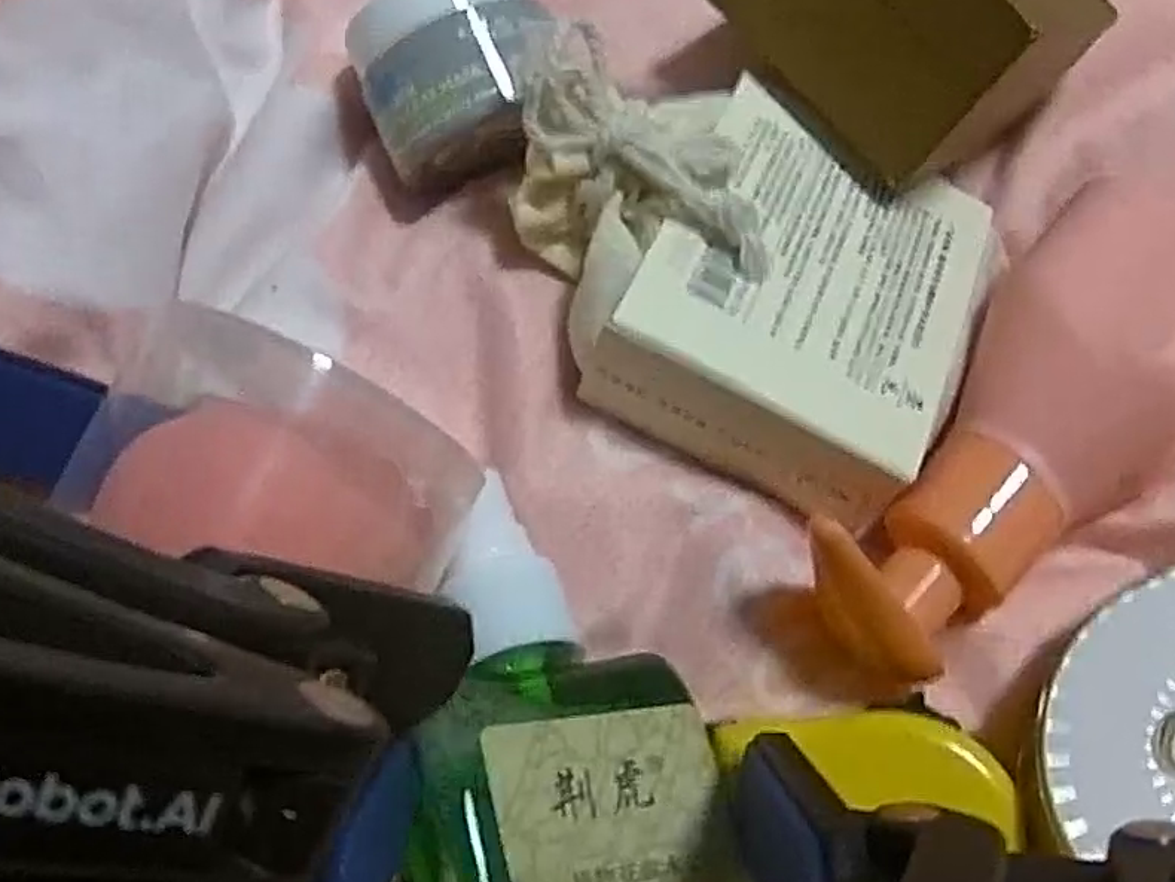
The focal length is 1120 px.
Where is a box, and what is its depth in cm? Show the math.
Position in the image: (812, 385)
Opposite edges: (659, 235), (953, 394)
Apparent span = √((953 - 659)² + (394 - 235)²) = 334 px
True span ≈ 5.8 cm
Distance from the camera = focal length · true span / apparent span = 1120 · 5.8 / 334 = 19.4 cm
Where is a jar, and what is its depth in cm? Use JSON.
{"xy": [440, 49], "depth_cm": 19.1}
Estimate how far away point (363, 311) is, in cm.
19.7
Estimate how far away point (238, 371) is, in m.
0.154
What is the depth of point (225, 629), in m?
0.098
